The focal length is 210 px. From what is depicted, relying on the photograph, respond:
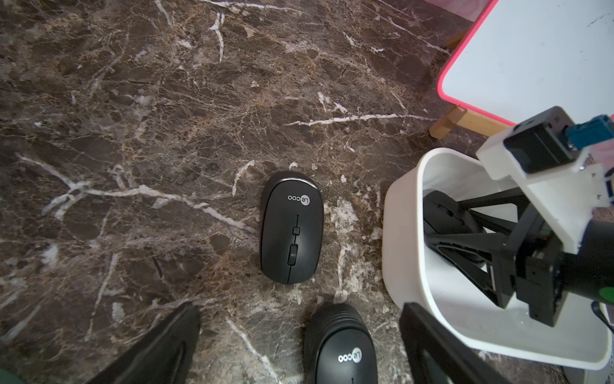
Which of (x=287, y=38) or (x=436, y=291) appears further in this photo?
(x=287, y=38)

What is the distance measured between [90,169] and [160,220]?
0.221 ft

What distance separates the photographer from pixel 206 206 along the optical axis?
195 mm

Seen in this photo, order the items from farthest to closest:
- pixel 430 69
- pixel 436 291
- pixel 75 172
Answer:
pixel 430 69
pixel 436 291
pixel 75 172

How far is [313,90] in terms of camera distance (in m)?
0.27

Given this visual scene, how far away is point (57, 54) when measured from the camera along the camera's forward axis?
7.59 inches

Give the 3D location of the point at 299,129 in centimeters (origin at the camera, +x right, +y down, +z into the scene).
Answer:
(-0.1, -6.7, 25.0)

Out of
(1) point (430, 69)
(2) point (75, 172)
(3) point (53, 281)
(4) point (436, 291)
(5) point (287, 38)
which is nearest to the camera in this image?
(3) point (53, 281)

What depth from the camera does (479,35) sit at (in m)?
0.21

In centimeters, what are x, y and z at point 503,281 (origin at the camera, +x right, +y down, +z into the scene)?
(15.9, 6.6, 16.8)

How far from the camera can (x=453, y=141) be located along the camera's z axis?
33.0 centimetres

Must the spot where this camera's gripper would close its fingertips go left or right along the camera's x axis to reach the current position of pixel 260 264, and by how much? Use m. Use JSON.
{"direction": "left", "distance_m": 0.033}

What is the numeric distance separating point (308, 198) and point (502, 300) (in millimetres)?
172

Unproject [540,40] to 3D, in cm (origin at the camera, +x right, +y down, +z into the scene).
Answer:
(23.7, -13.9, 21.1)

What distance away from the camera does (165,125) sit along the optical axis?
0.669 ft

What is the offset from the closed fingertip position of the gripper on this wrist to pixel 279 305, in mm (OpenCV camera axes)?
(-18, 44, 95)

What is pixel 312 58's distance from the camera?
0.29 m

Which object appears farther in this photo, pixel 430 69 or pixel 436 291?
pixel 430 69

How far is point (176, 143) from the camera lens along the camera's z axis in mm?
202

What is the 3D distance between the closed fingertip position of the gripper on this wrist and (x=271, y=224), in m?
0.09

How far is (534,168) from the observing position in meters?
0.14

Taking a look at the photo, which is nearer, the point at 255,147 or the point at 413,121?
the point at 255,147

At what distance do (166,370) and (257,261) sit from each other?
118 millimetres

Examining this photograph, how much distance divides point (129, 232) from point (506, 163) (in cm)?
28.4

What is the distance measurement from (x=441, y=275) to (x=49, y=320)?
34.7 centimetres

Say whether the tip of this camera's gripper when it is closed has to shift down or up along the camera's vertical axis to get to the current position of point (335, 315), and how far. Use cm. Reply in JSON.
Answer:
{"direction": "down", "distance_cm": 4.7}

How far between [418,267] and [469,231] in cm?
11.7
